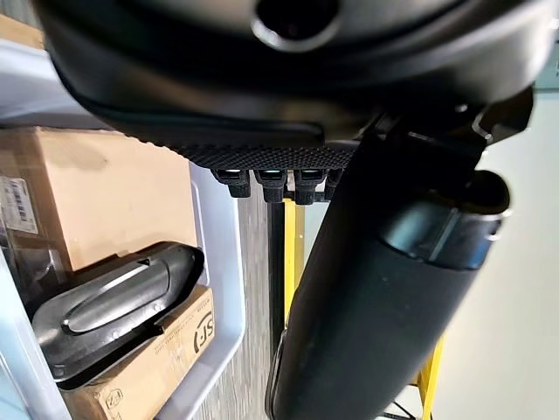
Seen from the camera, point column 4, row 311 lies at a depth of 21cm.
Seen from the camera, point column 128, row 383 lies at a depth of 37cm.
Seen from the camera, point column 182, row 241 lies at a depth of 50cm.
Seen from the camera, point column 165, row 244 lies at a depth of 45cm.
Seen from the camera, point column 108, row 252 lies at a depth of 37cm.
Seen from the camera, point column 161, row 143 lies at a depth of 6cm.
